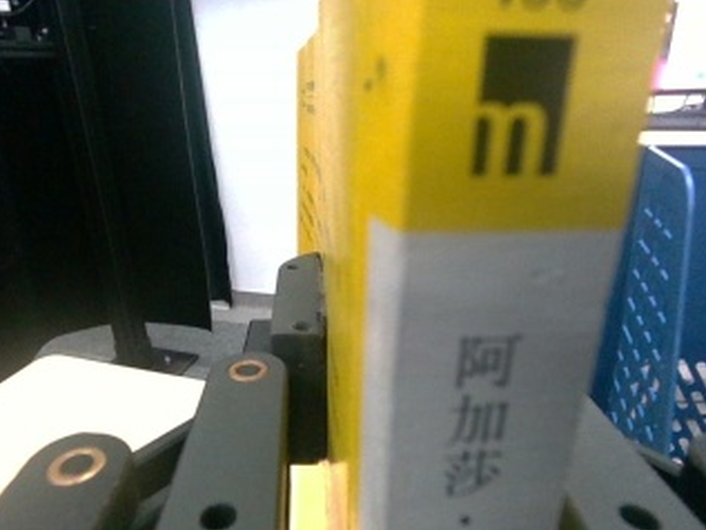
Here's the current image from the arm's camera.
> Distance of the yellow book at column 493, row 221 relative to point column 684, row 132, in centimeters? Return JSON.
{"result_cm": 166.7}
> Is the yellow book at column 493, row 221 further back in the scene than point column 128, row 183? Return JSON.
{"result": false}
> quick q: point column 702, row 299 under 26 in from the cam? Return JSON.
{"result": true}
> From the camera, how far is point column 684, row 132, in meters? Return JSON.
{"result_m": 1.392}
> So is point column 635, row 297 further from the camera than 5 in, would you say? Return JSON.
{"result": true}
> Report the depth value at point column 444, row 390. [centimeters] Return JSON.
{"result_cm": 4.0}
